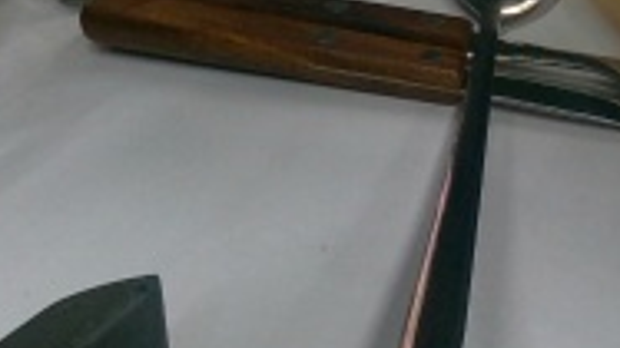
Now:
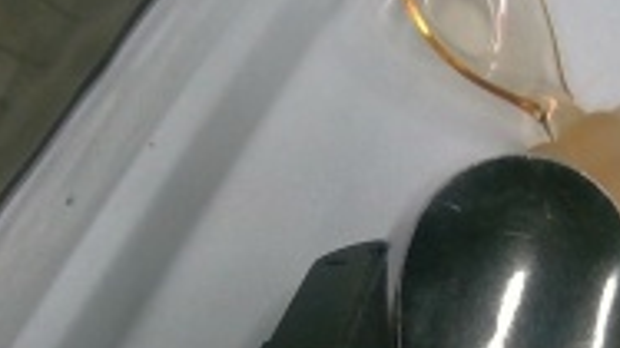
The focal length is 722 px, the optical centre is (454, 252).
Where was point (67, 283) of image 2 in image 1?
out of view
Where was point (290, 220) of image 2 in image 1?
out of view
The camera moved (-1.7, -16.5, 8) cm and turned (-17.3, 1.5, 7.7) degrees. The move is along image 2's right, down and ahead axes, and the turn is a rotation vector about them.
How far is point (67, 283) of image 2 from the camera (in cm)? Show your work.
Match in image 1: out of view, so can't triangulate
Estimated depth ≈ 11.2 cm
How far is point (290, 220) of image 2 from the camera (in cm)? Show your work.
Match in image 1: out of view, so can't triangulate
Estimated depth ≈ 11.8 cm
